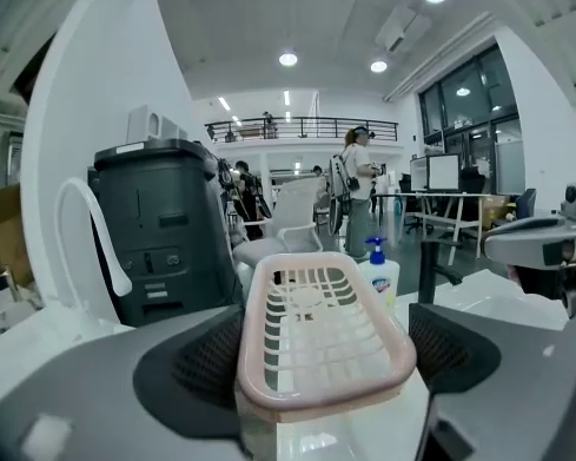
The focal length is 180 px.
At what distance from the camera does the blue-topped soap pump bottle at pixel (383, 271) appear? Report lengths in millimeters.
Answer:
300
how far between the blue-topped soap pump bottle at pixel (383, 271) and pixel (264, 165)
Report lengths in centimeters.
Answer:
566.5
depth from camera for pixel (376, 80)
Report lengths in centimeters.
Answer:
439.3
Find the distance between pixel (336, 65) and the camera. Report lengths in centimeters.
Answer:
412.0
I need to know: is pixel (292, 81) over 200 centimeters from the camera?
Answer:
yes
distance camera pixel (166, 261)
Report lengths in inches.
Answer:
27.3
